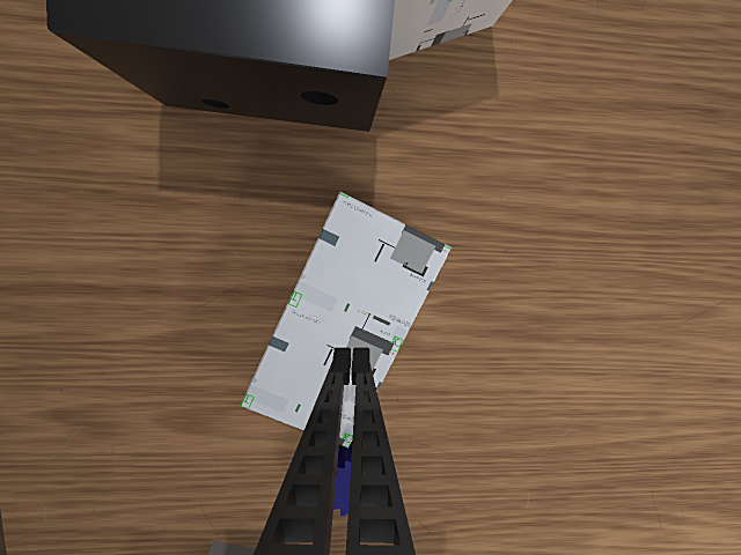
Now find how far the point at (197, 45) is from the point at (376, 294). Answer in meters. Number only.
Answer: 0.124
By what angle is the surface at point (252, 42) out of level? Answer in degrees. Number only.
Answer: 0
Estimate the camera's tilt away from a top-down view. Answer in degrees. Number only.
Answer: 11
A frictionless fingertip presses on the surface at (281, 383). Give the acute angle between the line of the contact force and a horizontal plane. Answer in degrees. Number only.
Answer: 90
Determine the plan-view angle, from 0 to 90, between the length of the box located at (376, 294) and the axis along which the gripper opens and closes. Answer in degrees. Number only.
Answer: 64
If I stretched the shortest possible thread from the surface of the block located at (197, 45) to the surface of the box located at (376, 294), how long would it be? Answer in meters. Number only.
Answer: 0.036
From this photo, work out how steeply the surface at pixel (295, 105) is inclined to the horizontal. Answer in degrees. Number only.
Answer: 90
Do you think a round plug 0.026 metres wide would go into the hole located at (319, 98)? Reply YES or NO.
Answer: NO
